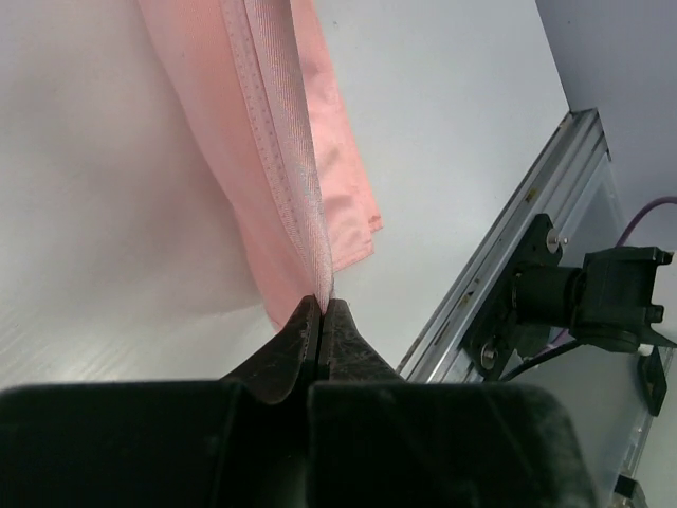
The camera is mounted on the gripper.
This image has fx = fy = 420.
How far does the spot at <54, 168> lie from the point of view of this shot? Give it in inches.
7.7
What is the depth value of the spot at <390, 279>? Give it in inches.
13.3
Where along the depth axis is the spot at <125, 94>, counting from the camera? Give it in inches.
8.4
